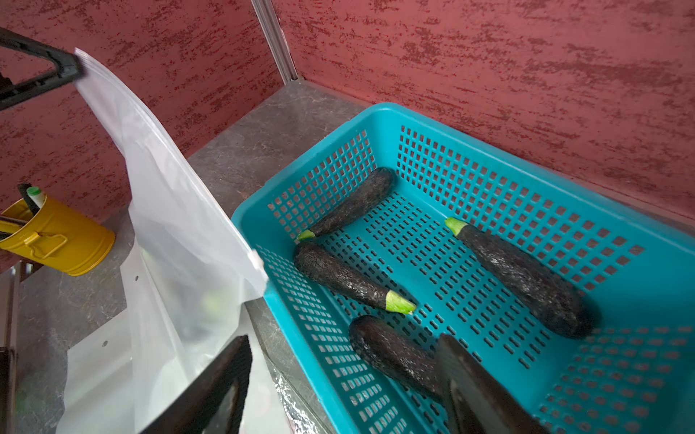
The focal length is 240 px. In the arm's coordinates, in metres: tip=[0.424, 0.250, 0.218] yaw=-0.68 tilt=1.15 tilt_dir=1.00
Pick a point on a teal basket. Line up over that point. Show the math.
Teal basket: at (614, 382)
Where the gripper would land: (385, 394)
Error right in the image ≈ 0.165 m
Error up in the image ≈ 0.003 m
Image right, in the arm's axes = (cos(yaw), sin(yaw)) = (cos(-0.68), sin(-0.68)) = (0.778, -0.629)
Image up, in the arm's axes = (-sin(yaw), cos(yaw)) = (0.629, 0.778)
Move = error right × image right + error up × image up = 0.165 × (0.778, -0.629) + 0.003 × (0.629, 0.778) = (0.130, -0.101) m
Target = tip + move = (0.424, 0.250) + (0.130, -0.101) = (0.554, 0.149) m
Distance to move = √(0.130² + (-0.101)²) = 0.165 m
Lined up before moving (within 0.02 m)? 0.165 ≥ 0.02, so no
